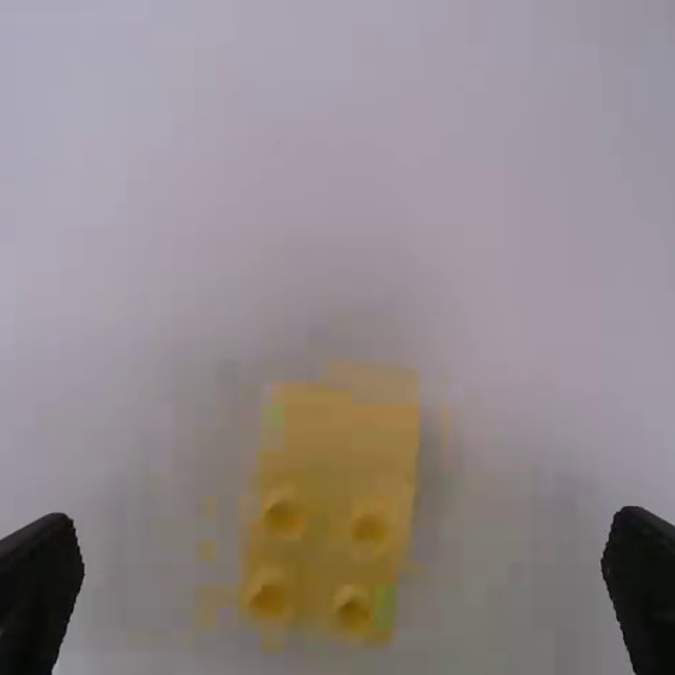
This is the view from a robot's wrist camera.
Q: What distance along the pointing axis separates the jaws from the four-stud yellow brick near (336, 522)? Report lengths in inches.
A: about 0.5 inches
